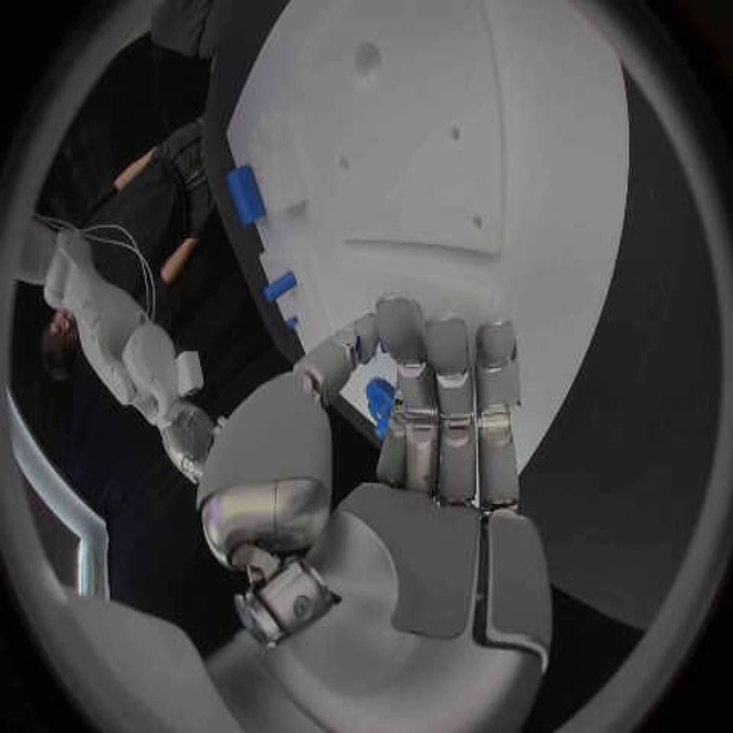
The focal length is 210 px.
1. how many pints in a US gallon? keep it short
8 pints
2. In this image, is the spot at pixel x=405, y=213 over 20 centimeters away from the camera? Answer yes or no.
No.
3. Can you tell how far the spot at pixel x=315, y=196 is from the camera? Report lengths in cm.
13.8 centimeters.
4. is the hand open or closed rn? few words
Partly closed, fingers curled
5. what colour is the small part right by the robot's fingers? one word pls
Blue
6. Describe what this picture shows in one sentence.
A wrist camera view of a grey robotic hand with its fingers over a large pale surface with blue parts along its edge, with a white robot arm and a person in dark clothes in the background.
7. Give the depth of the board @ x=458, y=153 relative to the camera. Report lengths in cm.
6.2 centimeters.
